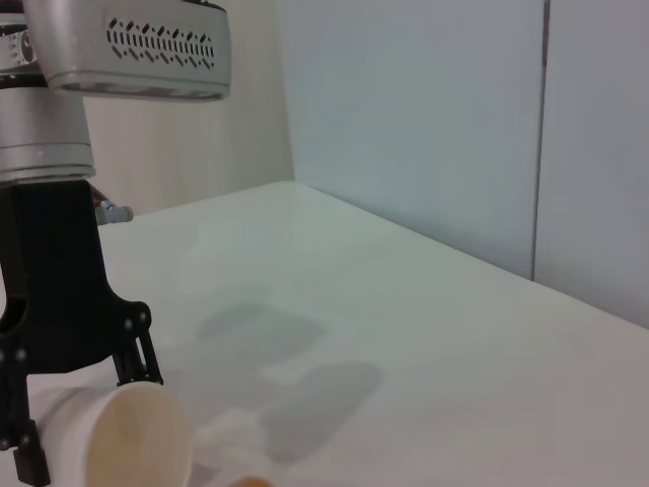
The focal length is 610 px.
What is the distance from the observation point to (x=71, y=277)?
0.268 metres

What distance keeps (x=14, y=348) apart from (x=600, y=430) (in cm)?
30.6

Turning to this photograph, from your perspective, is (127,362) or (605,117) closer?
(127,362)

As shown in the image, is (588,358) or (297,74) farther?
(297,74)

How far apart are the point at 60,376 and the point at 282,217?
12.79 inches

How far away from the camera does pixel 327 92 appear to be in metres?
0.710

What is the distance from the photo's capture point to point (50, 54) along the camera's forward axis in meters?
0.223

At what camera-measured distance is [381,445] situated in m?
0.352

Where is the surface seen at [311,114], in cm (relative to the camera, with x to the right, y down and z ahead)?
(-2.4, -16.0, 75.1)

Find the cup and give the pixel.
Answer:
(123, 437)

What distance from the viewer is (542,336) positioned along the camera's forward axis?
0.447 metres

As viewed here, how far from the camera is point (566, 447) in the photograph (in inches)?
13.49

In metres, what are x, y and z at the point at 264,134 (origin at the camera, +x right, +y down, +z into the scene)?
(-0.117, -0.193, 1.073)

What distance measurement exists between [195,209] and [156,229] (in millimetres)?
69

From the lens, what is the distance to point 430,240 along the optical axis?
2.024 feet

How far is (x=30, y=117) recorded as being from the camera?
9.98 inches

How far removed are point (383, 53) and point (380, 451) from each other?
405mm

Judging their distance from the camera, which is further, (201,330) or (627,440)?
(201,330)
